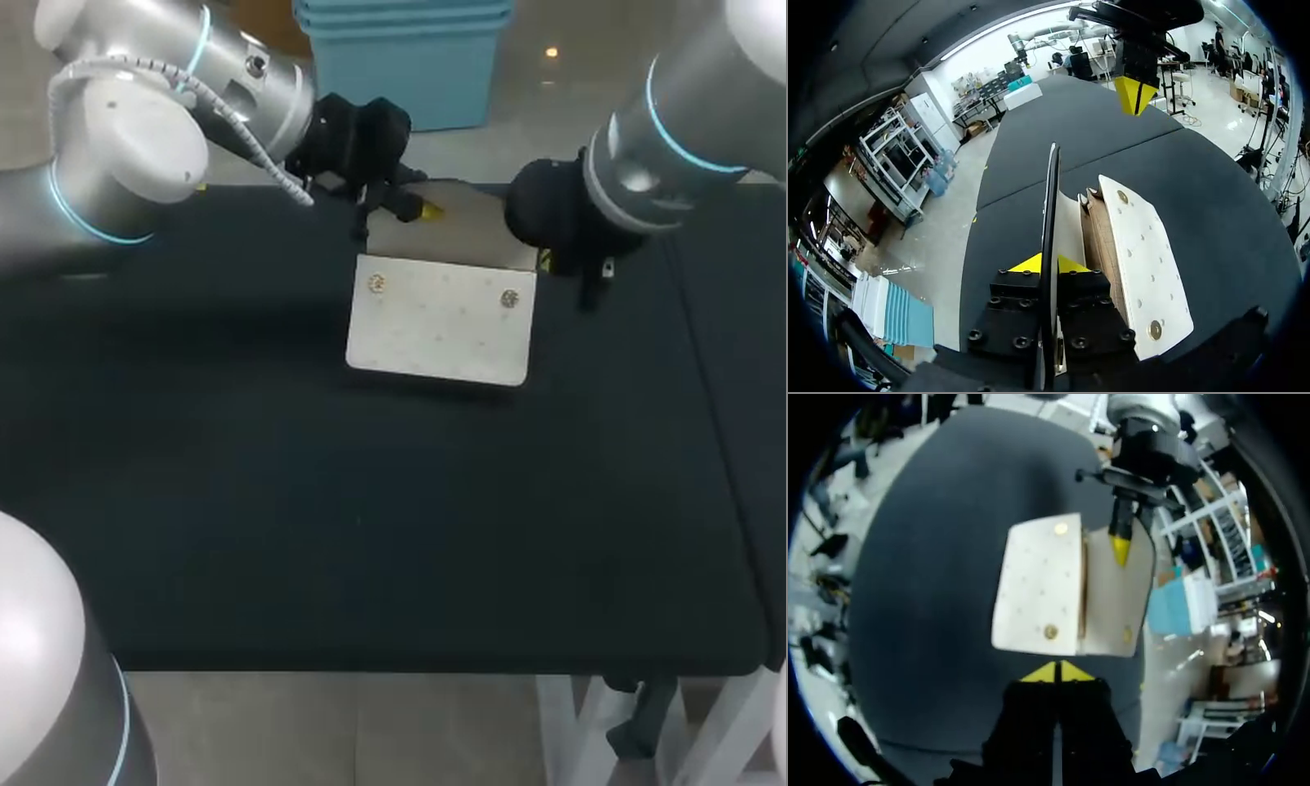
viewer distance to the black table seen at x=927, y=573: 22 cm
point x=951, y=632 → the black table seen at x=927, y=573 length: 11 cm
point x=961, y=508 or point x=1096, y=685 in front: point x=1096, y=685
distance from camera to point x=1010, y=575: 26 cm
deeper object, point x=1036, y=490 vs point x=994, y=694: point x=1036, y=490
